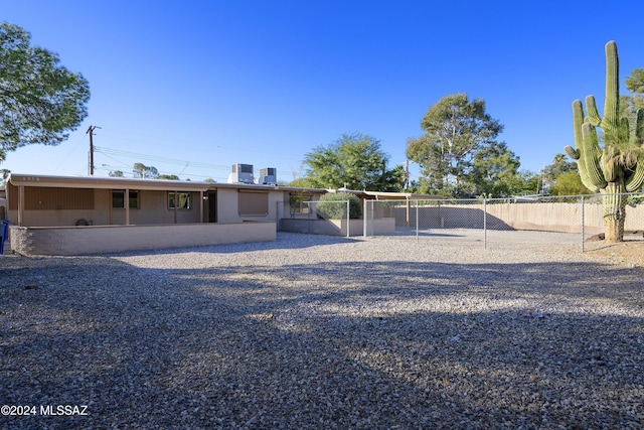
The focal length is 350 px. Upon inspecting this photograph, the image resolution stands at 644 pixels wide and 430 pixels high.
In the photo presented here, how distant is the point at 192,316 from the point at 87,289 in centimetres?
265

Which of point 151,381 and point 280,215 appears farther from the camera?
point 280,215

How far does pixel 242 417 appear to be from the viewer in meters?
2.39

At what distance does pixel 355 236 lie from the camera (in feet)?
57.2

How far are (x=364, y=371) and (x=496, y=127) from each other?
1313 inches

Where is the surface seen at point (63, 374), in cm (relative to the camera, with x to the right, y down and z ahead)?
(-218, 134, 300)

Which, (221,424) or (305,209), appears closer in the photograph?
(221,424)

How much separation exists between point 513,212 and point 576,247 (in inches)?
514

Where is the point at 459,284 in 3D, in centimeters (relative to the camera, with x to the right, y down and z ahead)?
(253, 128, 654)

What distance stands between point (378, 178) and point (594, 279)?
86.9ft

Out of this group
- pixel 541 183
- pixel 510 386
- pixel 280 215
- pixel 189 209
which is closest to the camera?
pixel 510 386

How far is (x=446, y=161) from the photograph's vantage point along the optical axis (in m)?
32.0

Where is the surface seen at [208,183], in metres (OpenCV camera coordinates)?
(-4.93, -1.36, 15.47)

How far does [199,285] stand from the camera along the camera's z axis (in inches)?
256

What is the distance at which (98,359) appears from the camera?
10.8ft

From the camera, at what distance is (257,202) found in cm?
1855

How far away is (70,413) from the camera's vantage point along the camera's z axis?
96.7 inches

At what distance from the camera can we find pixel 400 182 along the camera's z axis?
3497 cm

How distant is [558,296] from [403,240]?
965 cm

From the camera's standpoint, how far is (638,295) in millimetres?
5676

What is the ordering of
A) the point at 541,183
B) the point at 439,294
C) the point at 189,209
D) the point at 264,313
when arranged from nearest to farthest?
1. the point at 264,313
2. the point at 439,294
3. the point at 189,209
4. the point at 541,183

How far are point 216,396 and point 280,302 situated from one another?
8.70 feet
